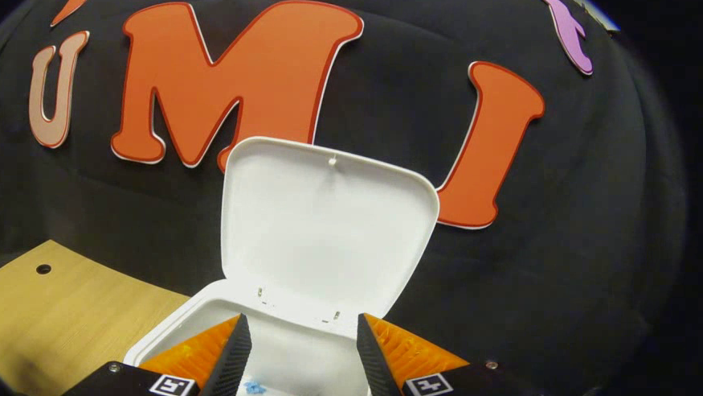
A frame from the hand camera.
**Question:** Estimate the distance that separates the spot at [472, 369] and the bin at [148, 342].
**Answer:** 218 millimeters.

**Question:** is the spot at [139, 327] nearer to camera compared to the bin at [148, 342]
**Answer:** No.

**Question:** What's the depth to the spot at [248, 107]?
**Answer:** 281 millimeters.

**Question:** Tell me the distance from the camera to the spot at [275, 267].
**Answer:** 233 millimeters.

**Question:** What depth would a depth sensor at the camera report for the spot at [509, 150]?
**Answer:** 338 millimeters.

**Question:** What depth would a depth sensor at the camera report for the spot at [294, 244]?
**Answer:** 223 millimeters.

